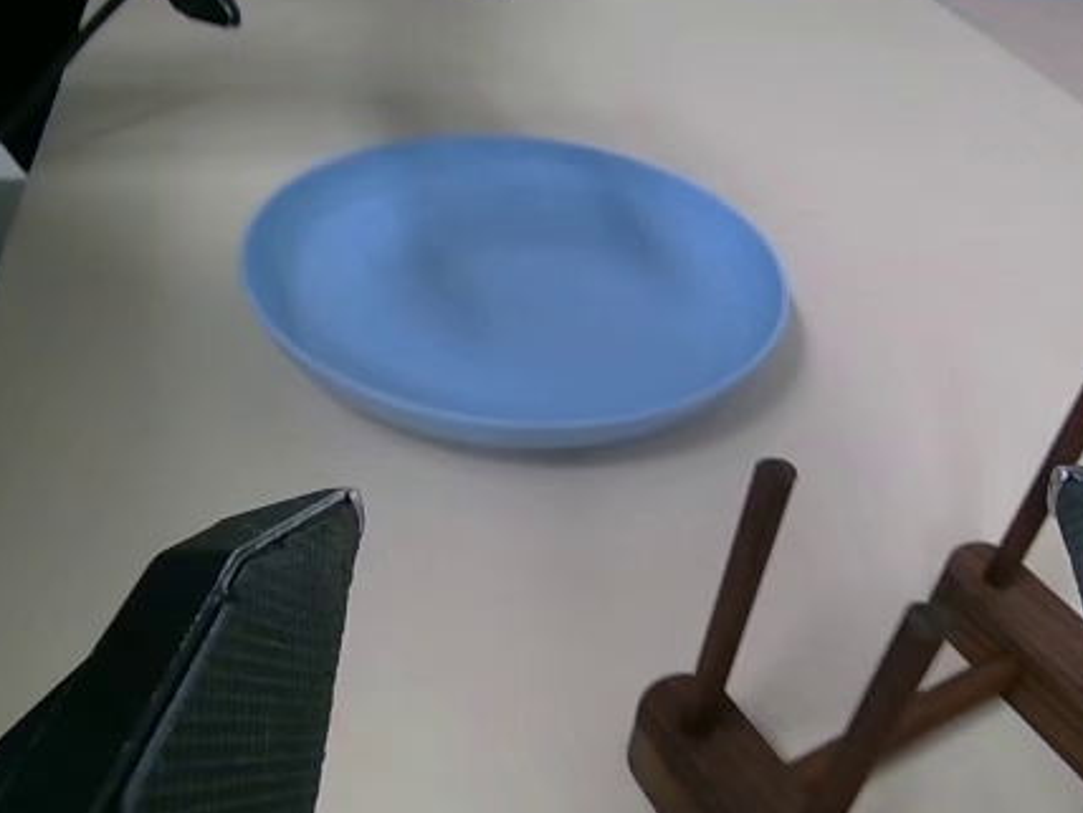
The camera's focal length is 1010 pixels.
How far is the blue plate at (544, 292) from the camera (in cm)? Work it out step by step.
Real span ≈ 18.4 cm
Opposite edges: (249, 292), (785, 292)
Span in the image = 785 - 249 = 536 px
Distance = focal length × real span / span in the image = 1010 × 18.4 / 536 = 34.7 cm
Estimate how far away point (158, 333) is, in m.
0.322
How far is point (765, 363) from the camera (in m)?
0.359
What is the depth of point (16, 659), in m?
0.227
